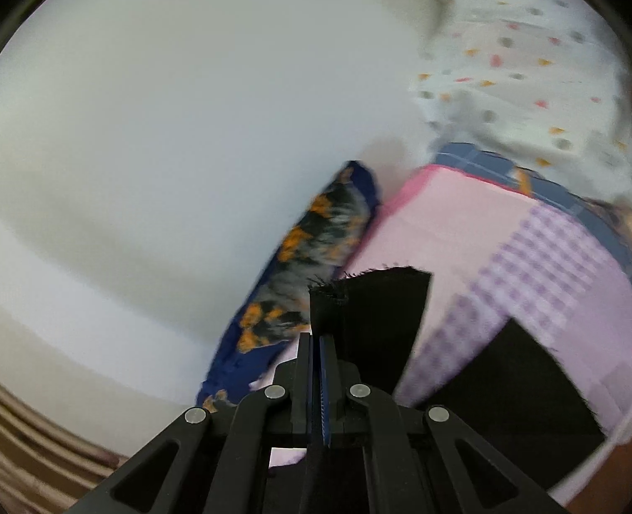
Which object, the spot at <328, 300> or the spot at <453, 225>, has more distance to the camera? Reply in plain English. Comparing how far the spot at <328, 300> and the spot at <453, 225> are from the camera, the farther is the spot at <453, 225>.
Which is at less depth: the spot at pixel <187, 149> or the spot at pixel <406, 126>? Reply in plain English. When the spot at pixel <187, 149> and the spot at pixel <406, 126> are compared by distance to the camera, the closer is the spot at pixel <187, 149>.
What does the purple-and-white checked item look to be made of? It looks like woven cloth, probably cotton.
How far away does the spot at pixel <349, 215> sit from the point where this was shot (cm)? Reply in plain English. Measured from the camera, the spot at pixel <349, 215> is 48.0 cm away.
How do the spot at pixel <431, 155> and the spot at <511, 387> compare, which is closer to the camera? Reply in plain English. Of the two, the spot at pixel <431, 155> and the spot at <511, 387>, the one nearest the camera is the spot at <511, 387>.
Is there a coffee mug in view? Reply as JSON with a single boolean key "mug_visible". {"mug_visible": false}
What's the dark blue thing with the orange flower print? It's a piece of floral-patterned fabric.
